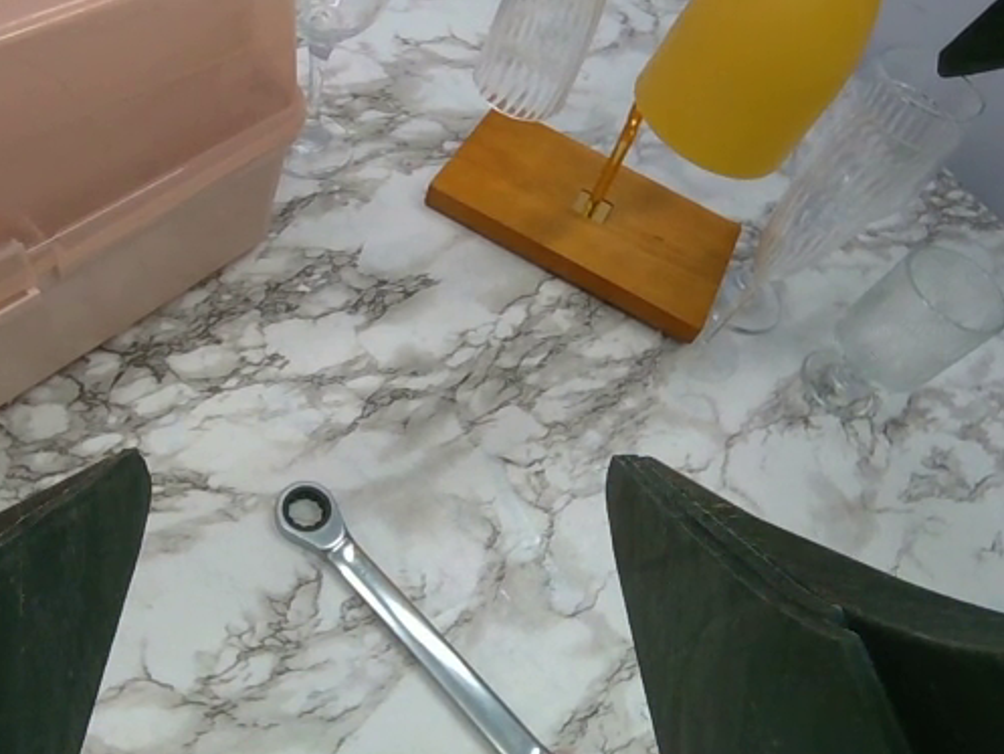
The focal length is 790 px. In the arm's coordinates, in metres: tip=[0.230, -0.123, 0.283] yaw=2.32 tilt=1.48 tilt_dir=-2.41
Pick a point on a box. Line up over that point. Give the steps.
Box: at (35, 104)
Where the gripper would land: (276, 737)
Error right in the picture ≈ -0.124 m
Error up in the picture ≈ 0.191 m
Picture right, in the arm's axes = (cos(yaw), sin(yaw)) = (cos(2.32), sin(2.32)) = (-0.681, 0.732)
Picture up, in the arm's axes = (-sin(yaw), cos(yaw)) = (-0.732, -0.681)
Move = error right * picture right + error up * picture up = -0.124 * (-0.681, 0.732) + 0.191 * (-0.732, -0.681) = (-0.055, -0.221) m
New position = tip + move = (0.230, -0.123) + (-0.055, -0.221) = (0.175, -0.344) m
Distance to move = sqrt((-0.055)^2 + (-0.221)^2) = 0.228 m
Already lined up (within 0.02 m)? 0.228 >= 0.02, so no
